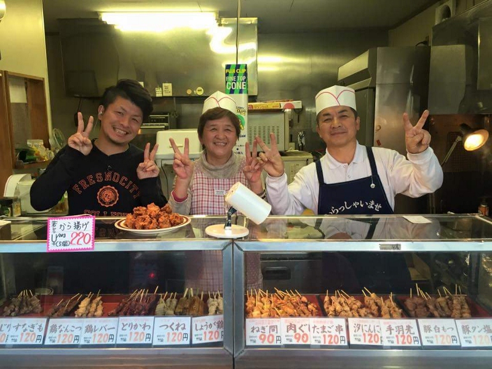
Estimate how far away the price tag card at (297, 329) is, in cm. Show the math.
Edges: (281, 331), (310, 331)
True size: about 10.5 cm
Size in pixels = 310 - 281 = 29 px
Focal length: about 360 px
Distance from the camera = focal length * true size / size in pixels = 360 * 10.5 / 29 = 130.3 cm
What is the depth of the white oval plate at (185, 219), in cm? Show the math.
Edges: (114, 226), (190, 222)
True size: about 28.0 cm
Size in pixels = sqrt((190 - 114)^2 + (226 - 222)^2) = 76 px
Distance from the camera = focal length * true size / size in pixels = 360 * 28.0 / 76 = 132.6 cm
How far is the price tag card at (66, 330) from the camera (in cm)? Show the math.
Edges: (46, 331), (82, 331)
True size: about 13.1 cm
Size in pixels = 82 - 46 = 36 px
Distance from the camera = focal length * true size / size in pixels = 360 * 13.1 / 36 = 131.0 cm
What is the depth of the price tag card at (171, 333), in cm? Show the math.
Edges: (153, 330), (190, 330)
True size: about 13.7 cm
Size in pixels = 190 - 153 = 37 px
Distance from the camera = focal length * true size / size in pixels = 360 * 13.7 / 37 = 133.3 cm
